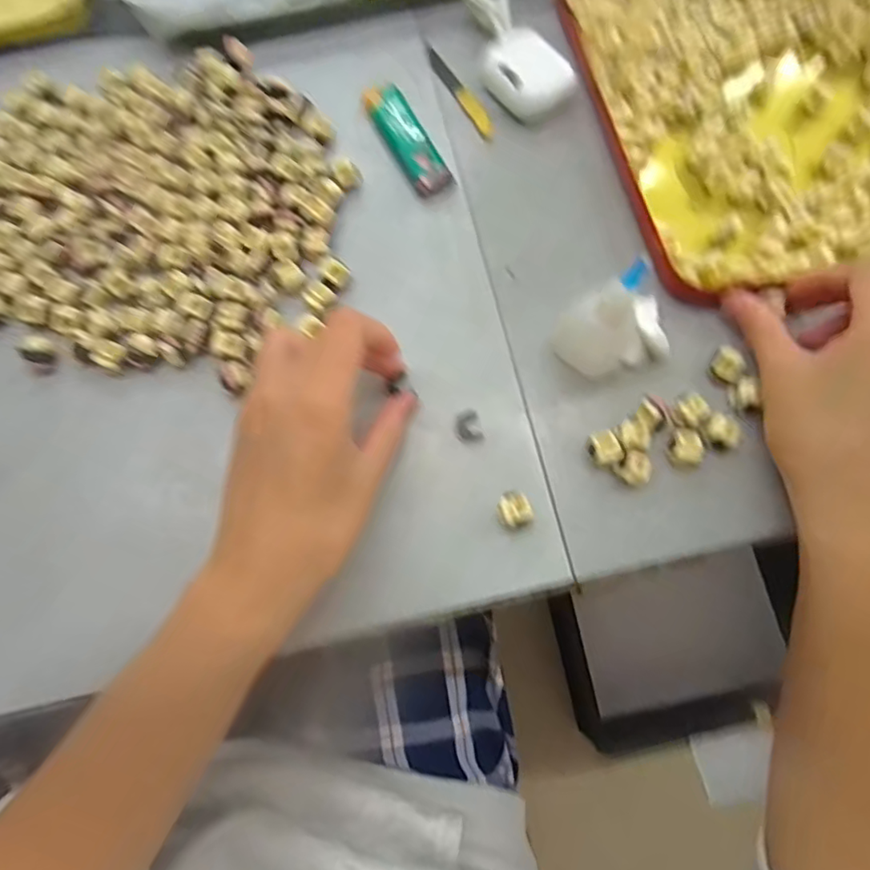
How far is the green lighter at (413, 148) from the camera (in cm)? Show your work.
Edges: (374, 87), (439, 193)
Real size parallel to the image plane ≈ 7.4 cm
Size in pixels = √((439 - 374)² + (193 - 87)²) = 124 px
Focal length ≈ 570 px
Depth = focal length · real size / size in pixels = 570 · 7.4 / 124 = 34.0 cm
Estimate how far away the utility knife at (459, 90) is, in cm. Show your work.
Edges: (425, 43), (492, 136)
Real size parallel to the image plane ≈ 7.2 cm
Size in pixels = √((492 - 425)² + (136 - 43)²) = 115 px
Depth = focal length · real size / size in pixels = 570 · 7.2 / 115 = 35.7 cm
